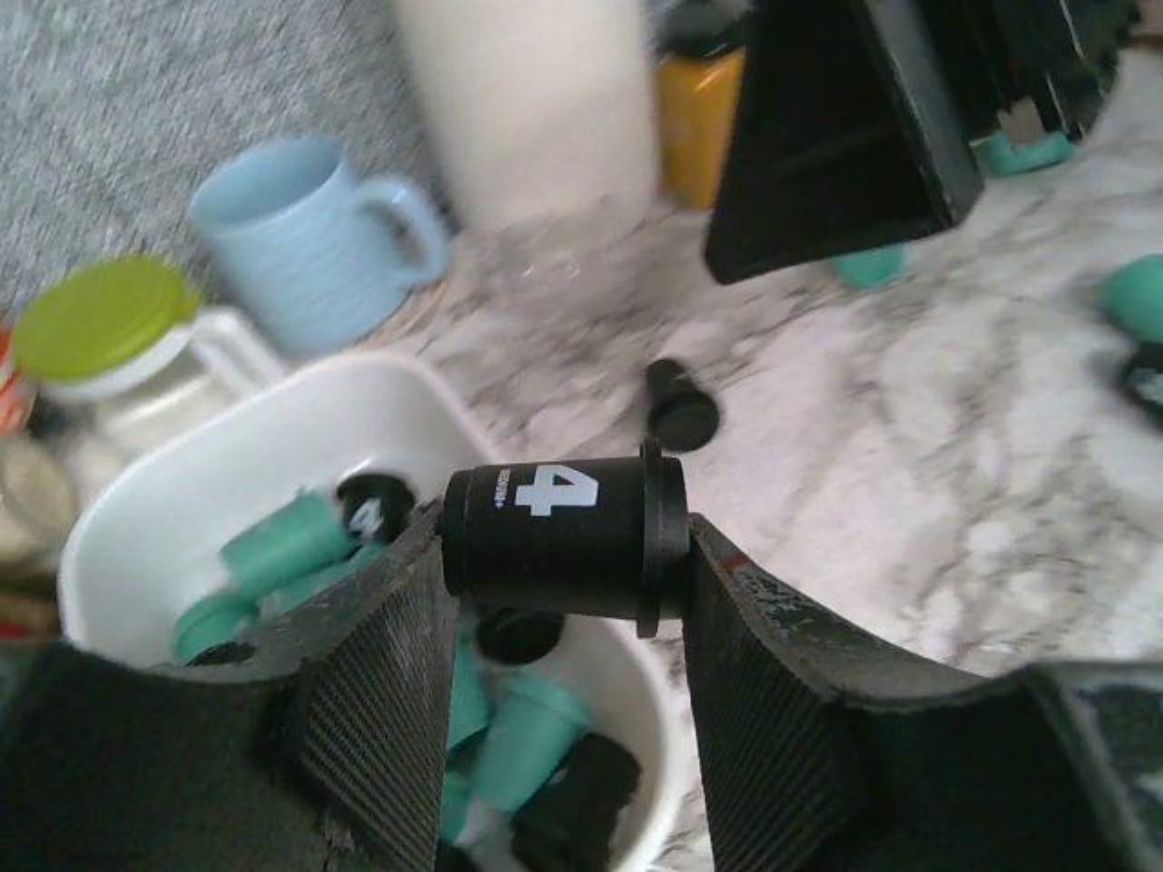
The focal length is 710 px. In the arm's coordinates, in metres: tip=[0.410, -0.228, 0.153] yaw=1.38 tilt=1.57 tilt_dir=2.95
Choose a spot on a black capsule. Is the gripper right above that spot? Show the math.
Black capsule: pixel (546, 531)
Where the gripper would land: (551, 524)
Error right in the image ≈ 0.002 m
Error up in the image ≈ -0.012 m
Image right, in the arm's axes = (cos(yaw), sin(yaw)) = (cos(1.38), sin(1.38)) = (0.190, 0.982)
Image up, in the arm's axes = (-sin(yaw), cos(yaw)) = (-0.982, 0.190)
Move = error right × image right + error up × image up = 0.002 × (0.190, 0.982) + (-0.012) × (-0.982, 0.190) = (0.012, 0.000) m
Goal = tip + move = (0.410, -0.228) + (0.012, 0.000) = (0.422, -0.228) m
Length of the move = √(0.012² + 0.000²) = 0.012 m
Lined up (within 0.02 m)? 0.012 < 0.02, so yes
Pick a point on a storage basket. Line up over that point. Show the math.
Storage basket: pixel (173, 518)
Where the gripper would land: (551, 524)
Error right in the image ≈ -0.190 m
Error up in the image ≈ 0.089 m
Image right, in the arm's axes = (cos(yaw), sin(yaw)) = (cos(1.38), sin(1.38)) = (0.190, 0.982)
Image up, in the arm's axes = (-sin(yaw), cos(yaw)) = (-0.982, 0.190)
Move = error right × image right + error up × image up = -0.190 × (0.190, 0.982) + 0.089 × (-0.982, 0.190) = (-0.123, -0.170) m
Goal = tip + move = (0.410, -0.228) + (-0.123, -0.170) = (0.287, -0.398) m
Length of the move = √((-0.123)² + (-0.170)²) = 0.210 m
Lined up already (within 0.02 m)? 0.210 ≥ 0.02, so no
